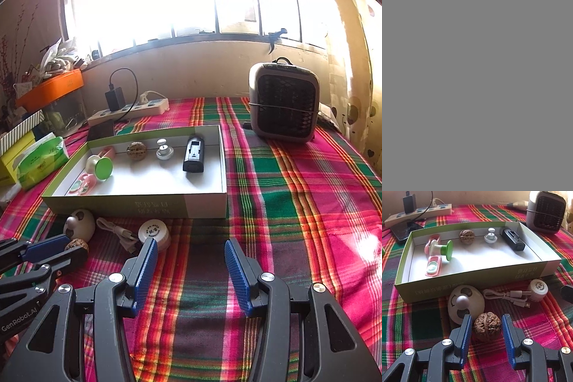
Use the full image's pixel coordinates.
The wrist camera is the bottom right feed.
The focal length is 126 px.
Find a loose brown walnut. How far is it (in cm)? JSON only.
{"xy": [487, 326], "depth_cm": 10.5}
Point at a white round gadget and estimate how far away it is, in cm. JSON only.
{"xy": [465, 304], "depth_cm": 12.7}
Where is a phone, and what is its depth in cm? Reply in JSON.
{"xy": [404, 230], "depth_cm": 26.0}
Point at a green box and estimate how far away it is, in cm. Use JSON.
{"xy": [466, 281], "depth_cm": 14.5}
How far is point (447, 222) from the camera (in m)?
0.31
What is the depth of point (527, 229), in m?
0.24
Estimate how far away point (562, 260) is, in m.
0.24
